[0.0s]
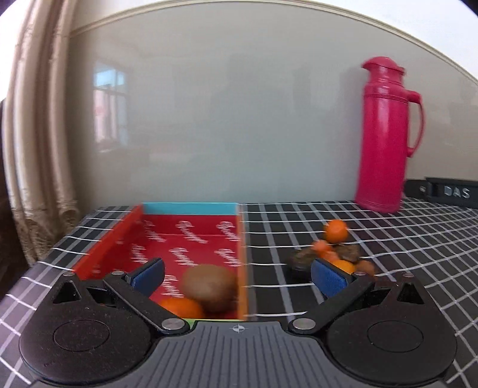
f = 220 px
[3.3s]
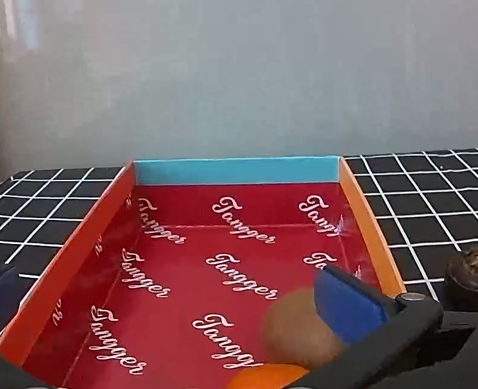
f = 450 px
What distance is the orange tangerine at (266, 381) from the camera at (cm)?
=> 17.2 cm
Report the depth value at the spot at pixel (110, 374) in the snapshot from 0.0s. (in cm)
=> 3.4 cm
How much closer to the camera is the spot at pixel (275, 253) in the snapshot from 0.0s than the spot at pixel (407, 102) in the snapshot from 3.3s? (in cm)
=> 20.0 cm
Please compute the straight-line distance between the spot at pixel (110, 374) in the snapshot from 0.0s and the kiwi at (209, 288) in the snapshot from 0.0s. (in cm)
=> 16.6 cm
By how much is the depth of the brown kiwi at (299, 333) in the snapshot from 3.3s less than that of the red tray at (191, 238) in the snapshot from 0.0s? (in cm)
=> 17.2 cm
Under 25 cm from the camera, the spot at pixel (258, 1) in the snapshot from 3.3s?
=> no
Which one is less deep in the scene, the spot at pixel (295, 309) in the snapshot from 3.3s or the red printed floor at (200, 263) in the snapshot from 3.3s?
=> the spot at pixel (295, 309) in the snapshot from 3.3s
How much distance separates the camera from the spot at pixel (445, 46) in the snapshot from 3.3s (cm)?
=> 50.6 cm
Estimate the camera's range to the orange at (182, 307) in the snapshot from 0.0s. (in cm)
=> 17.5 cm
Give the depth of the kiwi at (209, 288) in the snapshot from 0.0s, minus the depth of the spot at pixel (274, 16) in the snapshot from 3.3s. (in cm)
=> -30.5 cm
